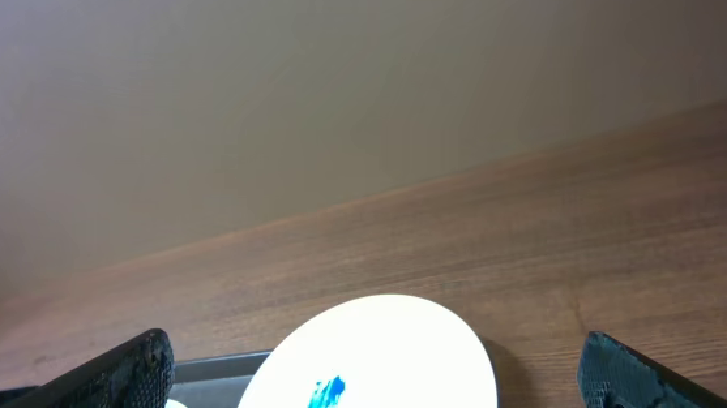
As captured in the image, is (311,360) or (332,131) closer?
(311,360)

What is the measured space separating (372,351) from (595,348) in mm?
260

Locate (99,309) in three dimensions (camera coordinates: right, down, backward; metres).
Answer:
(-0.384, 0.154, -0.628)

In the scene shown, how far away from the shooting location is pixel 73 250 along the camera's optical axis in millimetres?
777

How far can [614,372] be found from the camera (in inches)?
3.19

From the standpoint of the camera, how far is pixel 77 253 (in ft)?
2.551

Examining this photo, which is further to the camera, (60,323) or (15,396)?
(60,323)

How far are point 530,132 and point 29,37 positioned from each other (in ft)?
2.325

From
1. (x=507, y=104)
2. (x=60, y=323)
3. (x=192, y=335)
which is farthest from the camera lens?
(x=60, y=323)

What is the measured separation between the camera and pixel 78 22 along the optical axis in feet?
1.886

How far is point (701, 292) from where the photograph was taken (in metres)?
0.292

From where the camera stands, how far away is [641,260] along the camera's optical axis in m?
0.340

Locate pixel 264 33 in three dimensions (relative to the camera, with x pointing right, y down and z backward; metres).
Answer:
(-0.130, -0.224, -0.553)

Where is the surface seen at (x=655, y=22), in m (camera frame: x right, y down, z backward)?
(0.355, -0.220, -0.493)

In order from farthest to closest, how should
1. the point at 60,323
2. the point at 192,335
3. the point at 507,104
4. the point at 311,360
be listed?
the point at 60,323 → the point at 507,104 → the point at 192,335 → the point at 311,360

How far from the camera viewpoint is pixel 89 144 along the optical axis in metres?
0.665

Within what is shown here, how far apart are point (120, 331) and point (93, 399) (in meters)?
0.558

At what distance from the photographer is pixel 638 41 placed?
1.658 feet

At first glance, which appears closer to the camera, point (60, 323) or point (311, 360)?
point (311, 360)

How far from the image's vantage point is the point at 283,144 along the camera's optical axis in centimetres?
62.7

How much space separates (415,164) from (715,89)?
15.65 inches

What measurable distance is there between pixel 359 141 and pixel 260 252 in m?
0.213

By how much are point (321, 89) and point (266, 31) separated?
0.101 metres
